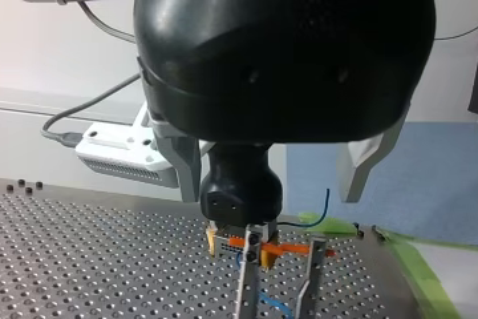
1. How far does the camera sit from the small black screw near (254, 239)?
154 millimetres
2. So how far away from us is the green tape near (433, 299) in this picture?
442 millimetres
